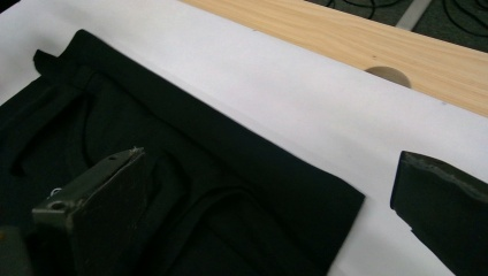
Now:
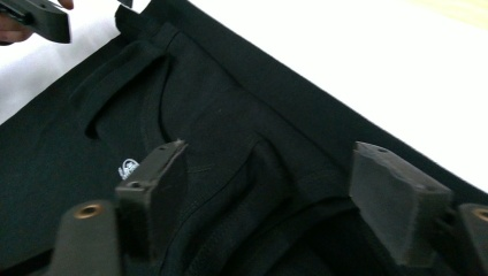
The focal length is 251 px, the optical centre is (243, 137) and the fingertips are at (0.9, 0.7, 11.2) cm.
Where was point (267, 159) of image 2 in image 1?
[167, 169]
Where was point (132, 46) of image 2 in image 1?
[52, 89]
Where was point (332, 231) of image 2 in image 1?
[219, 214]
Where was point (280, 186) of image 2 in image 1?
[178, 188]
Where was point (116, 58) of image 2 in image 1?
[36, 101]
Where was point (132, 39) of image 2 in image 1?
[52, 82]
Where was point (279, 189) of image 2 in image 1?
[177, 190]
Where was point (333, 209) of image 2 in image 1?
[216, 197]
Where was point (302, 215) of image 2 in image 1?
[196, 206]
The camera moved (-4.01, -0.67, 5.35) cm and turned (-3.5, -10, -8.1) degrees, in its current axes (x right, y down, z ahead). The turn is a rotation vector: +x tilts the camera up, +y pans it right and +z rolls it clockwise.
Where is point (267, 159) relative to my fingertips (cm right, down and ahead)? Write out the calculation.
Match in image 1: (167, 169)
Lens distortion: small
Corrected for the turn = (167, 169) rotated by (3.5, 10, 8.1) degrees = (210, 145)
Parallax in x = 210 - 267 = -57 px
Pixels from centre = 210 - 243 = -33 px
Depth = (focal length × move right - pixels from centre × move ahead) / parallax = (251 × (-4.01) - (-33) × 5.35) / (-57) = (-1006.51 - (-176.55)) / (-57) = -829.96 / (-57) = 14.6 cm
Right of the camera = (x - centre x) × depth / focal length = (267 - 243) × 14.6 / 251 = 1.4 cm
Down from the camera = (y - centre y) × depth / focal length = (159 - 137) × 14.6 / 251 = 1.3 cm
Offset = (right, down, depth) - fingertips = (1.4, 1.3, 14.6) - (0.9, 0.7, 11.2) = (0.5, 0.6, 3.4) cm
If I closed now, would that point be between the fingertips? no
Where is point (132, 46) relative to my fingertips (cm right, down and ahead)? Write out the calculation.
Match in image 1: (52, 89)
Lens distortion: small, but there's too little parallax to triangulate reliably
Depth by eye ≈ 25.8 cm
Right of the camera ≈ -11.5 cm
Down from the camera ≈ -9.5 cm
Offset = (right, down, depth) - fingertips = (-11.5, -9.5, 25.8) - (0.9, 0.7, 11.2) = (-12.4, -10.2, 14.6) cm
If I closed now, would that point be between the fingertips? no
